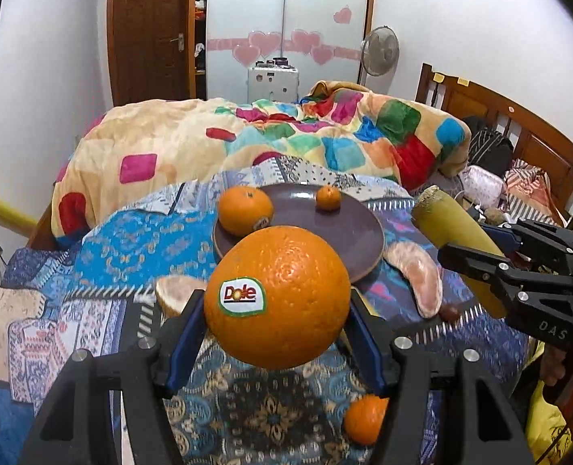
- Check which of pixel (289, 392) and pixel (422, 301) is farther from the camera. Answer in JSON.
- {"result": "pixel (422, 301)"}
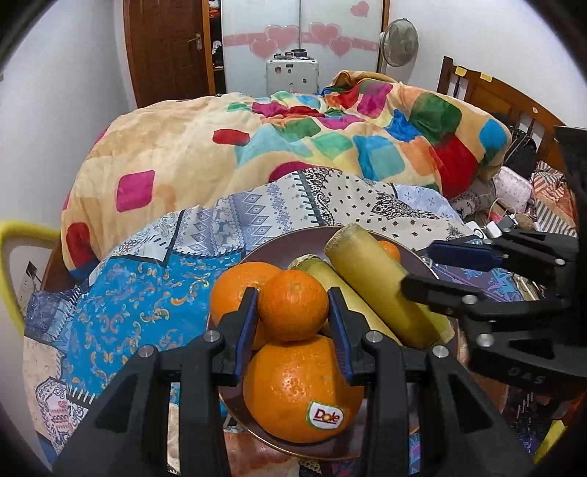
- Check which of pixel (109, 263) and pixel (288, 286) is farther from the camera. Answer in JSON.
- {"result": "pixel (109, 263)"}
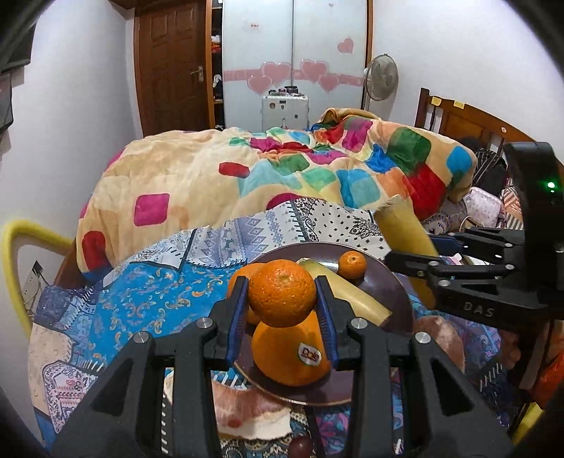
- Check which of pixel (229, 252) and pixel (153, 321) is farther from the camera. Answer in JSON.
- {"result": "pixel (229, 252)"}
